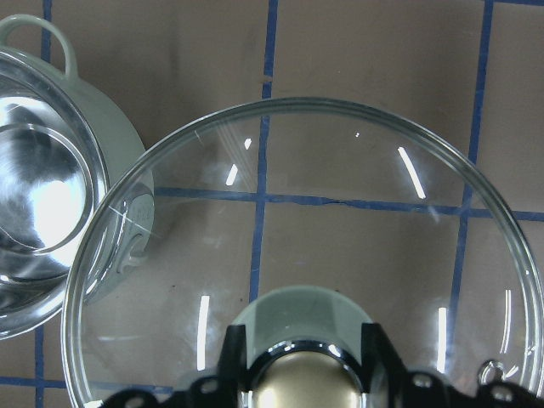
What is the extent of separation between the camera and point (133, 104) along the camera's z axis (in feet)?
1.416

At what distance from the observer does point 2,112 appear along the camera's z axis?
37.8 centimetres

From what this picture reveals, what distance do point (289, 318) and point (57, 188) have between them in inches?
13.54

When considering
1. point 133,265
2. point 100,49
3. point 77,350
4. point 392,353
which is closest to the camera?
point 392,353

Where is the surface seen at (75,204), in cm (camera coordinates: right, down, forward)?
(-20.6, 0.3, 40.1)

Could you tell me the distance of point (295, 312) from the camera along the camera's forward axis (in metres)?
0.152

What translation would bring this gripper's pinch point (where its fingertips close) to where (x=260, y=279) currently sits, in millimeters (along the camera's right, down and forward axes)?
(-30, 30, 294)

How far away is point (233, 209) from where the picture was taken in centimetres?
44.2

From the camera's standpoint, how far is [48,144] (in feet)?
1.289

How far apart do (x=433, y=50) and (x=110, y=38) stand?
353 mm

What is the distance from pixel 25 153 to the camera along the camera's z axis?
0.394 metres

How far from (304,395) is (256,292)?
12.96 inches

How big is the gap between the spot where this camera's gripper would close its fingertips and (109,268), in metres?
0.123

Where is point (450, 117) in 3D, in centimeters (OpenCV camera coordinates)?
(19.4, -9.4, 43.9)

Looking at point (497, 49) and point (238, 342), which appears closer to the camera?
point (238, 342)

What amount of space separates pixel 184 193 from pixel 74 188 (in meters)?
0.110

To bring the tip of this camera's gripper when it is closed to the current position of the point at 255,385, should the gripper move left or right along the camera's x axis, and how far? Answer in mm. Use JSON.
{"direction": "left", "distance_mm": 18}

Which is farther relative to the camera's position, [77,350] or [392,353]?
[77,350]

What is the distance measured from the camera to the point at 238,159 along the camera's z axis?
428 mm

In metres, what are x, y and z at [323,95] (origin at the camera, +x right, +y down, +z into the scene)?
(0.051, -0.117, 0.434)

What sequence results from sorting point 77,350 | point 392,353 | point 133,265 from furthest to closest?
point 133,265 → point 77,350 → point 392,353

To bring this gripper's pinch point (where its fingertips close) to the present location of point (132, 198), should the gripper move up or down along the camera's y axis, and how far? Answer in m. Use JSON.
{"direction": "up", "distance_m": 0.062}

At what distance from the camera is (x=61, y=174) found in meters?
0.398

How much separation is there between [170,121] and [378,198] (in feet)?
0.815

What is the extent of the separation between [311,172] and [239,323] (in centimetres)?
30.3

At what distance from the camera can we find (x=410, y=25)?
42.8 cm
